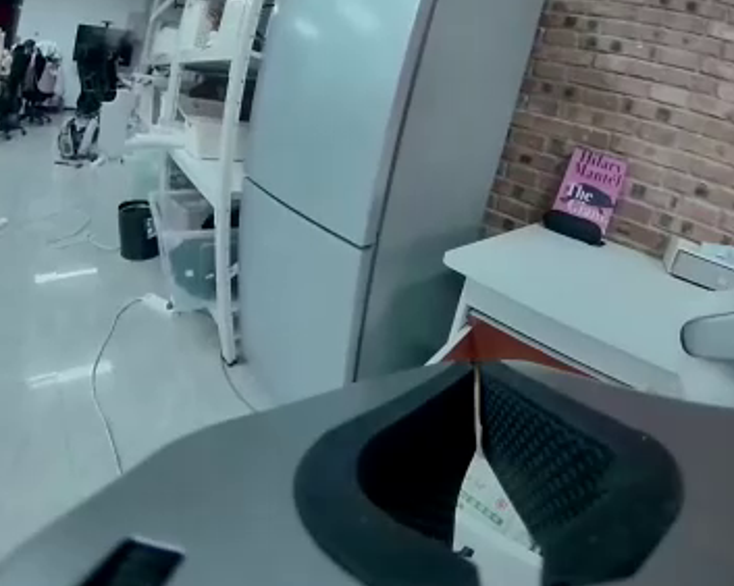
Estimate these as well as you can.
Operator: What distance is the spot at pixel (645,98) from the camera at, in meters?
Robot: 0.505m
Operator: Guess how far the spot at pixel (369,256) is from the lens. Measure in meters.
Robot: 0.606m
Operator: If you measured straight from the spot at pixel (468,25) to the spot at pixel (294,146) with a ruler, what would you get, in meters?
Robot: 0.446m
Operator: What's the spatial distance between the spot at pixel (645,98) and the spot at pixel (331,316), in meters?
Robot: 0.991m
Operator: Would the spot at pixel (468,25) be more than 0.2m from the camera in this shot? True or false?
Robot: true
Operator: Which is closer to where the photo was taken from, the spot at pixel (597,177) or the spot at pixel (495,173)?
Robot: the spot at pixel (597,177)
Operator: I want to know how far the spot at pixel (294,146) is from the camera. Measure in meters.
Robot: 0.646m
